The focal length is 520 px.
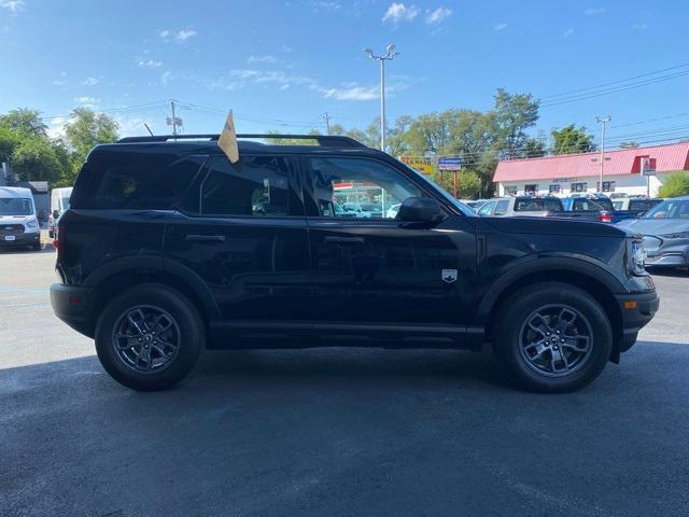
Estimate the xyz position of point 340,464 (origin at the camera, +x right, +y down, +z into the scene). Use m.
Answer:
(-0.02, 1.25, 3.14)

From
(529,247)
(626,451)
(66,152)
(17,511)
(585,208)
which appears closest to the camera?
(17,511)

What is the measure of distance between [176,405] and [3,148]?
175ft

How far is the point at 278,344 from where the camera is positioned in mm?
4348

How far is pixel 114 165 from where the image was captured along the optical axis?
4.41 metres

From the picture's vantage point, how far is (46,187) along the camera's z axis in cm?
3884

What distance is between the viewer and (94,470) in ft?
10.2

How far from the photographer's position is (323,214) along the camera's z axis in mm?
4242

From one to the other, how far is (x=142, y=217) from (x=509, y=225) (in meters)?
3.00

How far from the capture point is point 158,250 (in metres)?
4.24

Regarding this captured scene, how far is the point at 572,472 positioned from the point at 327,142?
3073mm

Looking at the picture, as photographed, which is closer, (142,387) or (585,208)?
(142,387)

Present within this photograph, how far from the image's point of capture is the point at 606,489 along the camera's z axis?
2.84 meters

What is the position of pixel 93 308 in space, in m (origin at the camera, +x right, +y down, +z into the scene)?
(-2.12, 0.42, 4.36)

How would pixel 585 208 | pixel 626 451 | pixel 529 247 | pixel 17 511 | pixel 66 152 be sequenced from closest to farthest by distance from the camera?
pixel 17 511, pixel 626 451, pixel 529 247, pixel 585 208, pixel 66 152

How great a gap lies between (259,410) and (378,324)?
114cm

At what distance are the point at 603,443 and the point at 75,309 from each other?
4.14 meters

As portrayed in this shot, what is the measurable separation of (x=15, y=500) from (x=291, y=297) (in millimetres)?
2188

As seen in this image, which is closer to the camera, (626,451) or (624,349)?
(626,451)

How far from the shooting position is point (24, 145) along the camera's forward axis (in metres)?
46.9

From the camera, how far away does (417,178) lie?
14.1 ft

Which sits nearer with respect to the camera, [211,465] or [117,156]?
[211,465]

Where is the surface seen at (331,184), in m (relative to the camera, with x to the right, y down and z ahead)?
(-0.11, -0.61, 4.31)
